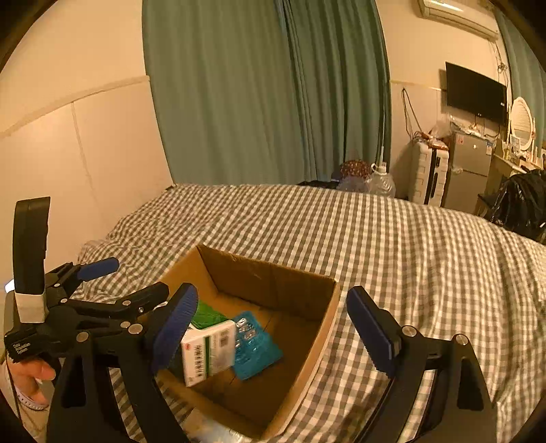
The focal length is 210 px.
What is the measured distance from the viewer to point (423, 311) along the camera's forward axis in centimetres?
22.9

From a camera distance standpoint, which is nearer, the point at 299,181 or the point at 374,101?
the point at 374,101

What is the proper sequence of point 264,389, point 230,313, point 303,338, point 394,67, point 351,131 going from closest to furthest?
1. point 264,389
2. point 303,338
3. point 230,313
4. point 394,67
5. point 351,131

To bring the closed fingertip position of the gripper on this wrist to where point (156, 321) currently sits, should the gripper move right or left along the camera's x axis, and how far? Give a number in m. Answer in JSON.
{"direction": "left", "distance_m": 0.051}

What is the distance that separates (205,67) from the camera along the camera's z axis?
81.2cm

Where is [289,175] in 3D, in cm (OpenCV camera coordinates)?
(16.1, -49.4, 190.7)

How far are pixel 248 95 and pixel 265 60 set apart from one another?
44.2cm

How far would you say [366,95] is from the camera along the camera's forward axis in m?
1.561

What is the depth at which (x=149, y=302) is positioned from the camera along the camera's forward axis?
0.437 ft

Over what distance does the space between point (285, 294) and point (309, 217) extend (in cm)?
23.1

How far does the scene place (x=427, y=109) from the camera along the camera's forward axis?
4.137 ft

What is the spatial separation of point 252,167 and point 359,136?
4.111ft

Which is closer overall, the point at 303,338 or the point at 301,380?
the point at 301,380

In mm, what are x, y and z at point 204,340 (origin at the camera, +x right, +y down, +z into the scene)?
(-70, 116, 189)

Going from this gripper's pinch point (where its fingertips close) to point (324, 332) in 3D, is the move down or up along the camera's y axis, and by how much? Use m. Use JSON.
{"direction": "down", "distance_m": 0.064}

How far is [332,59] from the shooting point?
1.472m

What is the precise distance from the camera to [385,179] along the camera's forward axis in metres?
1.313

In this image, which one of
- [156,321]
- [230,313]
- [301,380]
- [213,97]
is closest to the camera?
[156,321]

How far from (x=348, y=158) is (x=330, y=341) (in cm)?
213.3

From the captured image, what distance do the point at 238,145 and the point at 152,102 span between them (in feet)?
2.140

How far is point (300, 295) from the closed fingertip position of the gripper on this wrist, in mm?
137

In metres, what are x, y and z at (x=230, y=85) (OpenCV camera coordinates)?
(-0.248, -0.845, 1.011)

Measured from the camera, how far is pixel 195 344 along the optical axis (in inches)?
7.07

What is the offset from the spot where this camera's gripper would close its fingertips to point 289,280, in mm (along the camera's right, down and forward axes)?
(19, 26, 120)

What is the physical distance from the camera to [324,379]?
0.209 meters

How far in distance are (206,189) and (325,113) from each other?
5.518 feet

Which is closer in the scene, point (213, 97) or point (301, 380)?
point (301, 380)
